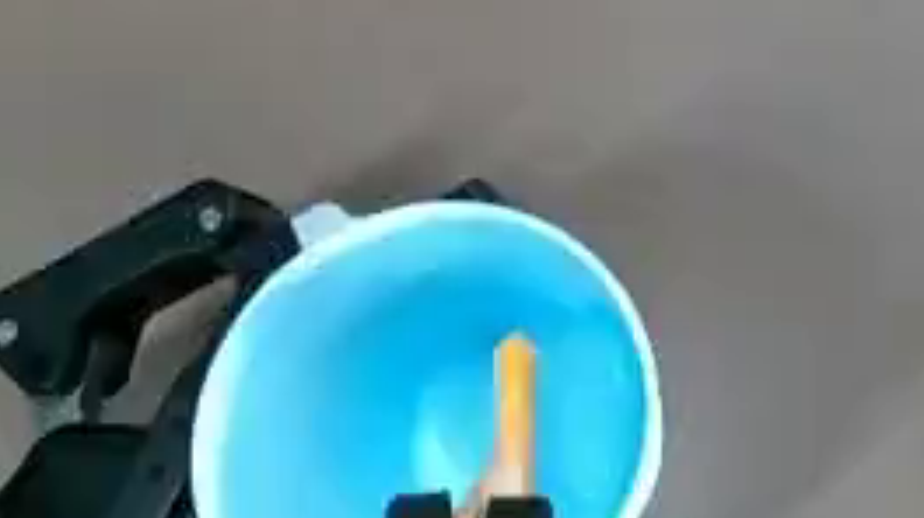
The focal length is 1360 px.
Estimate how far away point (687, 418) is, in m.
0.30
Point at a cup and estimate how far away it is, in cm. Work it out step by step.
Position in the image: (351, 379)
Opposite edges: (194, 425), (660, 408)
Size in the image = sqrt((660 - 194)^2 + (425 - 408)^2) = 466 px
Actual size ≈ 7.7 cm
Distance from the camera = focal length * actual size / size in the image = 1360 * 7.7 / 466 = 22.5 cm
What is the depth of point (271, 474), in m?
0.23
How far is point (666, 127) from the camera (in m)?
0.31
